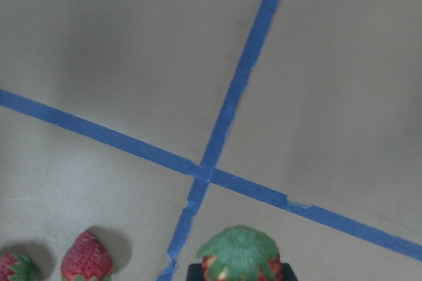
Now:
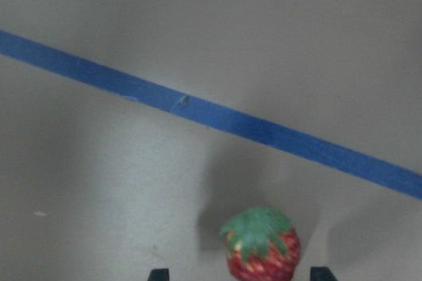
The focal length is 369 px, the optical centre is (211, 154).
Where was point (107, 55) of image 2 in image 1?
out of view
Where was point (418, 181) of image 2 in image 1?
[149, 149]
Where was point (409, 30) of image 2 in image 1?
[131, 52]
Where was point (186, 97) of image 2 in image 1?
[0, 90]
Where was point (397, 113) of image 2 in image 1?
[130, 104]
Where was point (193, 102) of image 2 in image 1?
[3, 94]
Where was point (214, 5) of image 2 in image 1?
[13, 32]
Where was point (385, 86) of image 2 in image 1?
[121, 87]
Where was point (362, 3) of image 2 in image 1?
[101, 35]
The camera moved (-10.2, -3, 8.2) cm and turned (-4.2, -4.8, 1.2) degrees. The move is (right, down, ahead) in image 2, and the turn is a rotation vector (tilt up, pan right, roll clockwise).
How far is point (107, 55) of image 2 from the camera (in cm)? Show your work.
In image 1: out of view, so can't triangulate
Depth ≈ 14.9 cm
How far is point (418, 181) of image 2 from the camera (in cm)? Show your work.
In image 1: (149, 149)
Lens distortion: small
With the camera's turn undone = (149, 149) rotated by (4.2, 4.8, -1.2) degrees = (180, 123)
Disparity in x = 180 − 418 = -238 px
Pixels from centre = 180 − 211 = -31 px
Depth = (focal length × move right − pixels from centre × move ahead) ÷ disparity = (369 × (-10.2) − (-31) × 8.2) ÷ (-238) = (-3763.8 − (-254.2)) ÷ (-238) = -3509.6 ÷ (-238) = 14.7 cm
